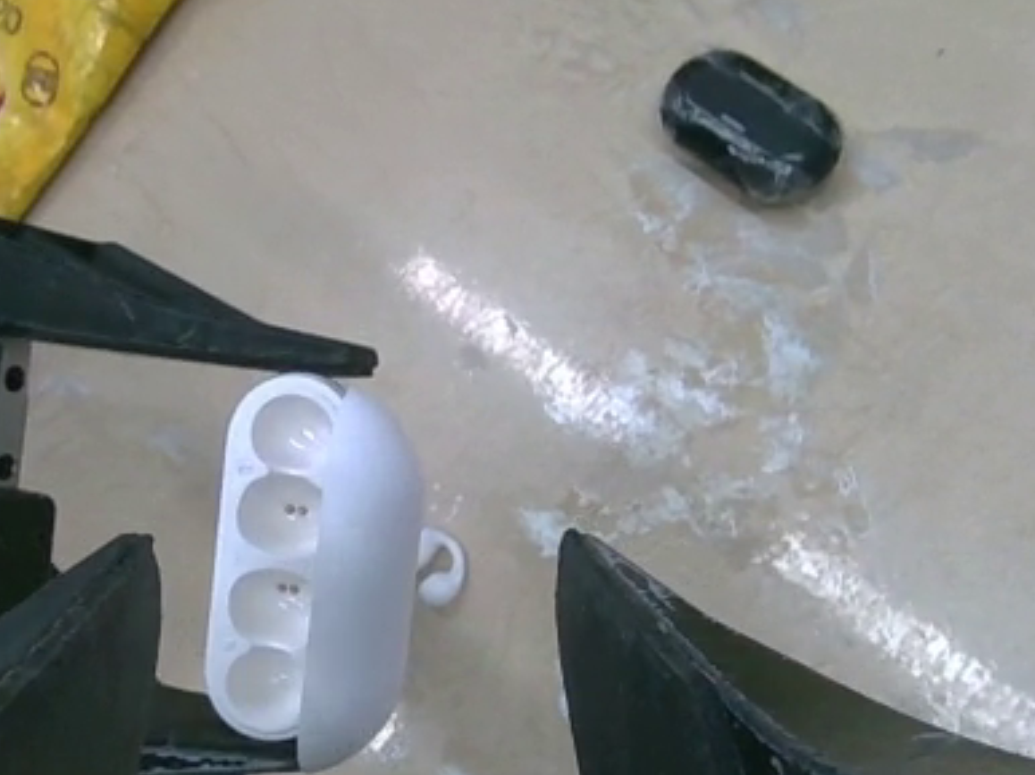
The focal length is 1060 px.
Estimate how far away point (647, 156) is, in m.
0.396
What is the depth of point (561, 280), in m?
0.395
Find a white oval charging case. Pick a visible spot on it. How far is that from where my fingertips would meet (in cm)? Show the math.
Where the fingertips would meet: at (354, 556), depth ~ 14.9 cm
White oval charging case: at (323, 553), depth ~ 18.5 cm
Forward = object depth - fingertip depth = 18.5 - 14.9 = 3.6 cm
Right of the fingertips ~ -0.6 cm
Down from the fingertips ~ 0.4 cm
Straight-line distance = sqrt(forward**2 + right**2 + down**2) = sqrt(3.6**2 + (-0.6)**2 + 0.4**2) = 3.7 cm
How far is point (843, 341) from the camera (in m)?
0.356
